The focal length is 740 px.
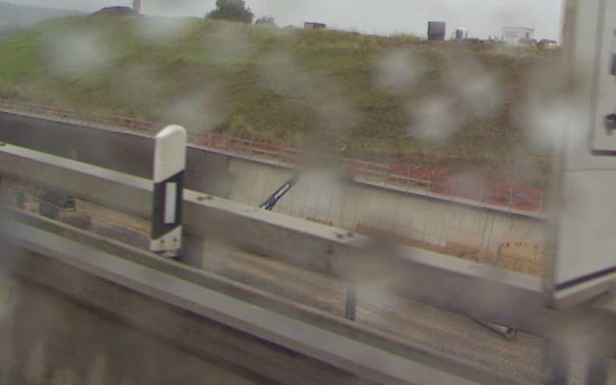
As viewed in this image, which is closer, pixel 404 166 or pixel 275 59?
pixel 404 166

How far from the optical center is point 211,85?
80.1 metres

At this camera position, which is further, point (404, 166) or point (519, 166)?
point (404, 166)

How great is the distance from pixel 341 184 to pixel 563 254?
1782 centimetres

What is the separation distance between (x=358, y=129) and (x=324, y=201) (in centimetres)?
870

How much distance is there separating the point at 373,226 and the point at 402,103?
14118 millimetres

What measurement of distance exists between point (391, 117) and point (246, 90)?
21.0m

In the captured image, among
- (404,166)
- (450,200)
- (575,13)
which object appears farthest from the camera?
(404,166)

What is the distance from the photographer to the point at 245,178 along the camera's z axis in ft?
197

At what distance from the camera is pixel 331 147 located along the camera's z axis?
190 feet

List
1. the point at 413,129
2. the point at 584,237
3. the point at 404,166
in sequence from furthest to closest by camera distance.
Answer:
the point at 413,129 → the point at 404,166 → the point at 584,237

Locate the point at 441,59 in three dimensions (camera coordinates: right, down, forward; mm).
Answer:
(11474, -11130, 63642)

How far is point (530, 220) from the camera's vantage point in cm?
4027

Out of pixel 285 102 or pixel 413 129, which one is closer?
pixel 413 129

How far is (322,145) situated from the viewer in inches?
2301

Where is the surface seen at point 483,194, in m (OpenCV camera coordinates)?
(10.04, 0.19, 42.16)

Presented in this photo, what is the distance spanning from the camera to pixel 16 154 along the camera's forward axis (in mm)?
4943

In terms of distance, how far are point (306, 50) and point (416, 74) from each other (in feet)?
63.8

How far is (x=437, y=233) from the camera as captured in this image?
148 feet

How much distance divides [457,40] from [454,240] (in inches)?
1308

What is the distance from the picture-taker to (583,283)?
1473 inches

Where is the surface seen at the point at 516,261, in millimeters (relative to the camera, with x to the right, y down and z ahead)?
(11507, 3781, 40575)

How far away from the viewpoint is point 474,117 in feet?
174
